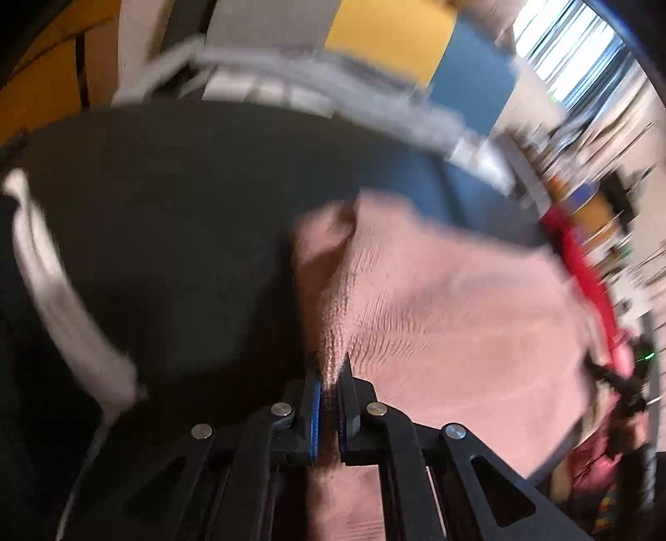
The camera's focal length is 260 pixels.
Tell me how far into the scene the pink knitted garment at (450, 300) sits, measured from the camera. Use centimetres. Answer: 17.3 cm
The dark table at (166, 232) and the pink knitted garment at (450, 300): distance in centimetres? Answer: 21.6 cm
The dark table at (166, 232) closer than the spot at pixel (480, 133)? Answer yes or no. Answer: yes
Less than 60 cm from the camera: is that where the spot at pixel (498, 194) is? Answer yes or no. Answer: yes
Work out how far the spot at pixel (399, 372) is from the camera's viewpoint. Use centimetres. Answer: 13.7 cm
Determine the additional camera distance of the spot at pixel (403, 179) over the spot at pixel (350, 417). Use centimetres. Answer: 20.4 cm
